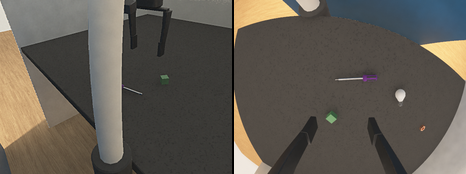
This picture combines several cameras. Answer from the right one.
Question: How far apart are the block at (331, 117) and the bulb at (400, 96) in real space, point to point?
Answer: 21.6 centimetres

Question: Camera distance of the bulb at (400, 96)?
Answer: 25.8 centimetres

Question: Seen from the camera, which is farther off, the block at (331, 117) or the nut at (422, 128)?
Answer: the nut

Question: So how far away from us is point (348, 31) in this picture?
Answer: 23.8 centimetres

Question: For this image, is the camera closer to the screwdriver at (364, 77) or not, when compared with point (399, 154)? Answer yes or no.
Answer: yes

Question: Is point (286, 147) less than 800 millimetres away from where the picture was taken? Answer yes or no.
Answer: yes

